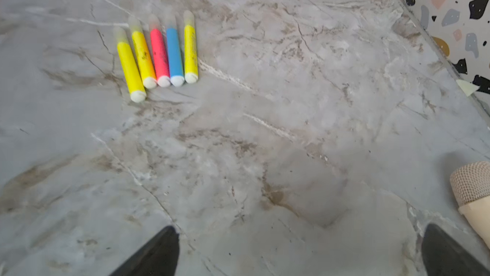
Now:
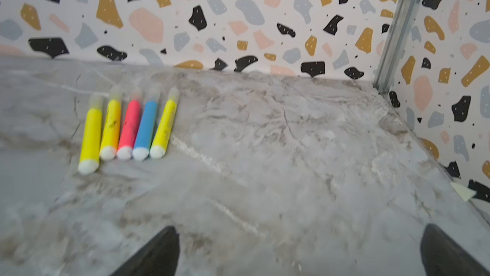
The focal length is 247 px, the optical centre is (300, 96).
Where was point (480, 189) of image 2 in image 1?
[484, 83]
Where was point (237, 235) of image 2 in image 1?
[273, 140]
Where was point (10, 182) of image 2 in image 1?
[82, 114]
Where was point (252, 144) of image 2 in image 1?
[272, 61]
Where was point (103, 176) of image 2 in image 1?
[152, 102]
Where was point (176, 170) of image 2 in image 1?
[212, 92]
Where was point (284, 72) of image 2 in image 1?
out of view
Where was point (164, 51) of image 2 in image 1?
out of view
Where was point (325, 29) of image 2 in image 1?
out of view
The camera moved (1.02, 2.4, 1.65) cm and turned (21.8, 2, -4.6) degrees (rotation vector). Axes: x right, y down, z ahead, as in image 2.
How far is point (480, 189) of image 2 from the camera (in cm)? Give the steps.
Same point in image 1: (484, 83)
Lens distortion: small, but non-square pixels can throw off triangulation
Depth by eye ≈ 35.2 cm
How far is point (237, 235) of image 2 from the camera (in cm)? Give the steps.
Same point in image 1: (273, 140)
Lens distortion: small, but non-square pixels can throw off triangulation
Depth by eye ≈ 22.0 cm
